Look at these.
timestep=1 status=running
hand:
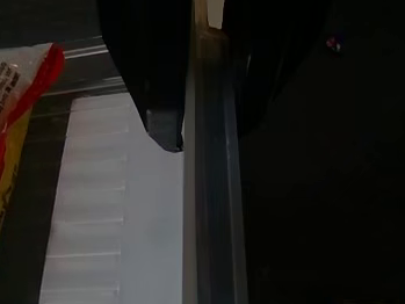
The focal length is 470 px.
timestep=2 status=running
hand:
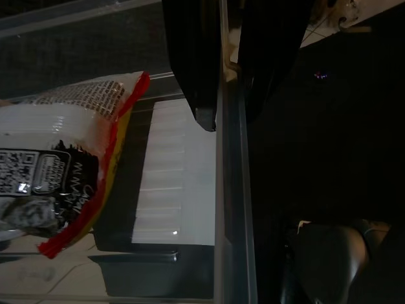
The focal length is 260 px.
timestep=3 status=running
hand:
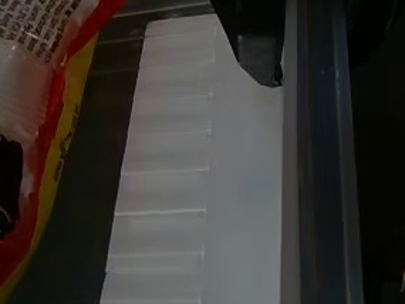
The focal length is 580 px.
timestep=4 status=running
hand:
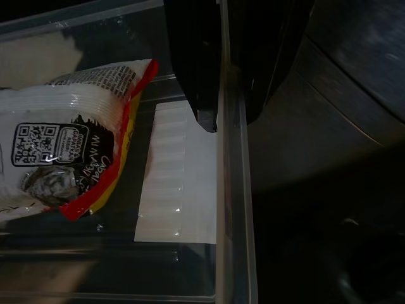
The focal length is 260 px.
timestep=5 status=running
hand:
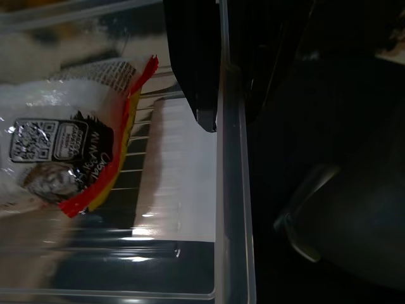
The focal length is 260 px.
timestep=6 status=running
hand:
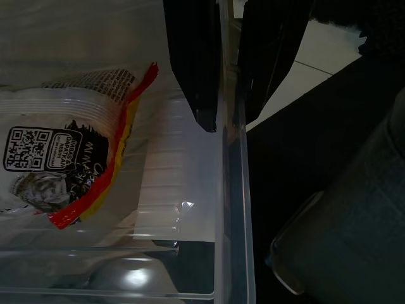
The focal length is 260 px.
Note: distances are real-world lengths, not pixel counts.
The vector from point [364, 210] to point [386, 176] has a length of 3.0 centimetres.
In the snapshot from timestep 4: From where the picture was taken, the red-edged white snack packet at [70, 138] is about 10.7 centimetres away.
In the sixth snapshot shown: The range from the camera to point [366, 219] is 17.3 centimetres.
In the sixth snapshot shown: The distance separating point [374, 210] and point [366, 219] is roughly 1.1 centimetres.
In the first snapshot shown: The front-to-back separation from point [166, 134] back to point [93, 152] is 8.2 centimetres.
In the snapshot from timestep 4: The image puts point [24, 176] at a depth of 10.7 centimetres.
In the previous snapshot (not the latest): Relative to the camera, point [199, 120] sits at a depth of 8.7 centimetres.
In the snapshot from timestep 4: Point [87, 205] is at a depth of 11.0 centimetres.
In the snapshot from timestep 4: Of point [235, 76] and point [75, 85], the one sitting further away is point [75, 85].
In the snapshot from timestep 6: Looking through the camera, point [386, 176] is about 15.4 centimetres away.
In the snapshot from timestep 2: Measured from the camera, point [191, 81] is 7.6 centimetres away.
